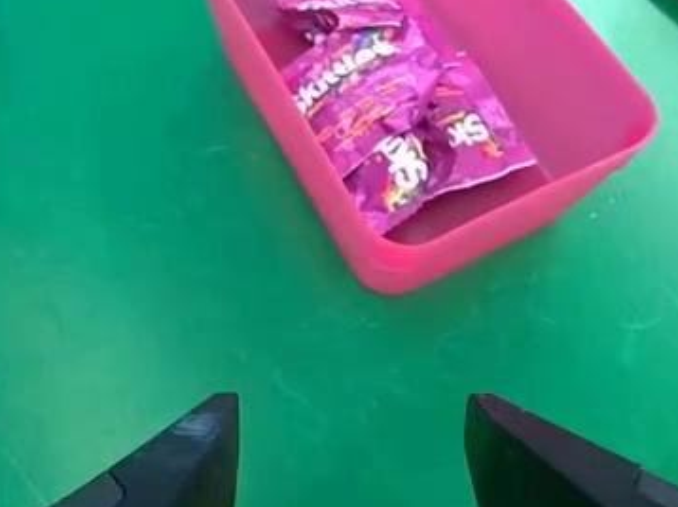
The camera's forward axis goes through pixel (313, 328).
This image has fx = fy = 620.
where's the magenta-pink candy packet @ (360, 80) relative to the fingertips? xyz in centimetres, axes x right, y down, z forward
[1.3, -12.7, 16.4]

